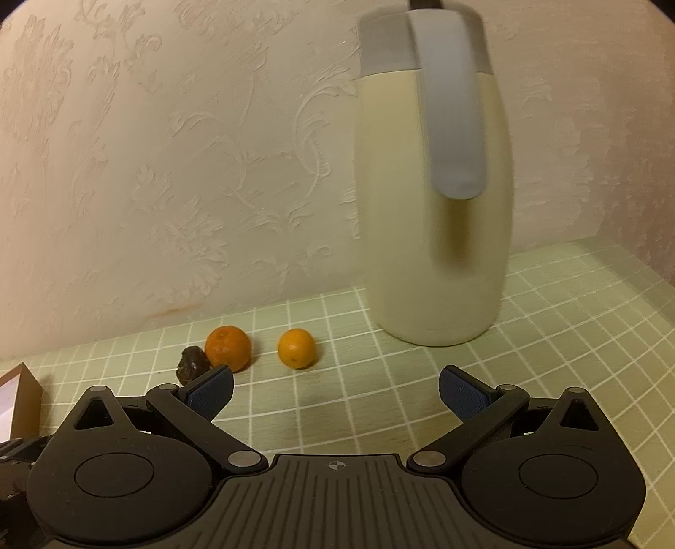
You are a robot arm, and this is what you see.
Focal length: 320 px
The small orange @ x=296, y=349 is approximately 32 mm in width.
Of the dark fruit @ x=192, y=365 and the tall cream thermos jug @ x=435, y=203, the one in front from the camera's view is the tall cream thermos jug.
